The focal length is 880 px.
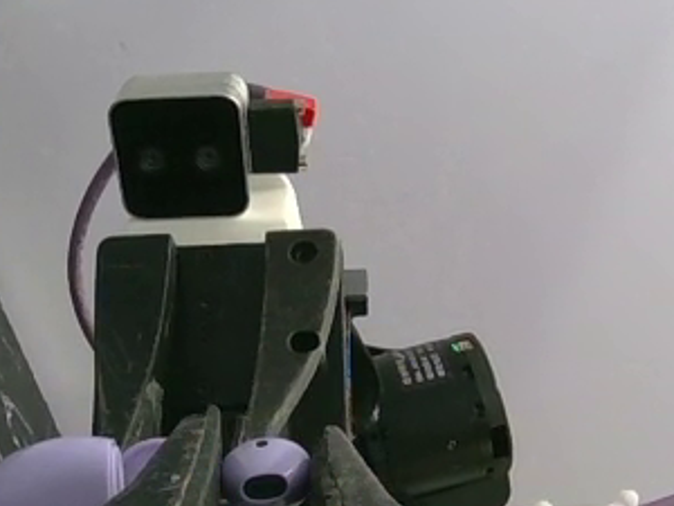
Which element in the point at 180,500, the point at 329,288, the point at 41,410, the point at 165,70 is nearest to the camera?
the point at 180,500

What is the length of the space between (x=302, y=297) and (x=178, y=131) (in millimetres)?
70

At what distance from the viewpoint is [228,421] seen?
0.235 m

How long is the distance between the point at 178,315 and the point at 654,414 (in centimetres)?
55.2

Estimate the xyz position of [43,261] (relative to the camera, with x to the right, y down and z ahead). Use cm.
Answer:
(-22.8, 0.7, 67.2)

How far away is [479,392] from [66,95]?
466 mm

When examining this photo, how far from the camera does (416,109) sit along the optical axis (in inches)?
26.85

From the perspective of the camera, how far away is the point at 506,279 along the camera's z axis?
0.695 metres

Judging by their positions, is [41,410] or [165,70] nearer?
[41,410]

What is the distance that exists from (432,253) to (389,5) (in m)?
0.187

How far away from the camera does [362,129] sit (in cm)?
68.2

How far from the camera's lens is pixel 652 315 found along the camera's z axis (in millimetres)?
699

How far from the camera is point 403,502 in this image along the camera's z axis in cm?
33.0

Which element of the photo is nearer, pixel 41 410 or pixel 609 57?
pixel 41 410

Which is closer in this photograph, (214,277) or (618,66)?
(214,277)

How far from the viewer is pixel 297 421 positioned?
23.1cm

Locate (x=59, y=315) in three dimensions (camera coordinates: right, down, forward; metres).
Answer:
(-0.216, 0.049, 0.670)

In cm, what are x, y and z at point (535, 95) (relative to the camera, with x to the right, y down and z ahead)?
(14.7, -11.6, 68.1)

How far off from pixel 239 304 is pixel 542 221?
1.552 feet

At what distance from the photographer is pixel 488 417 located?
0.321m

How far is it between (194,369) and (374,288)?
0.451m

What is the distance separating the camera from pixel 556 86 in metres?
0.681

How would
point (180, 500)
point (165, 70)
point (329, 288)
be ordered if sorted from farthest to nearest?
1. point (165, 70)
2. point (329, 288)
3. point (180, 500)
